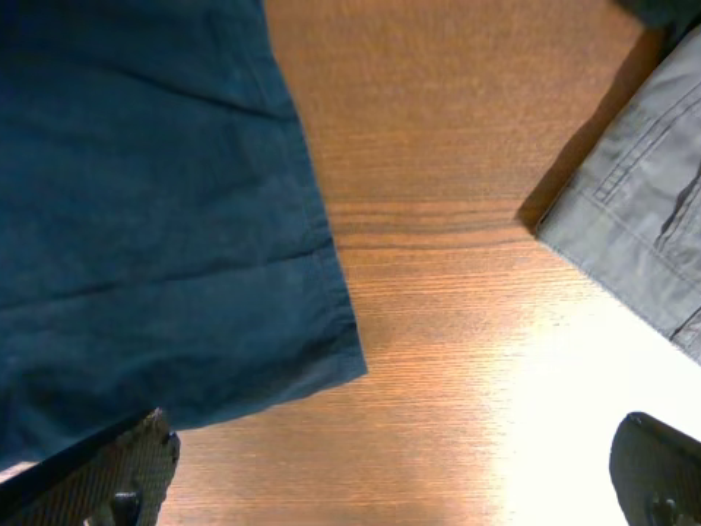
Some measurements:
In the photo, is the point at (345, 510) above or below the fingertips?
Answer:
below
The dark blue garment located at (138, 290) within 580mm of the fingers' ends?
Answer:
yes
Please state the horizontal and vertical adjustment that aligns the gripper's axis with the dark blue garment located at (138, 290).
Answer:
160mm left, 67mm down
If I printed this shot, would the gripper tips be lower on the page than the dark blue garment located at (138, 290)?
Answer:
yes
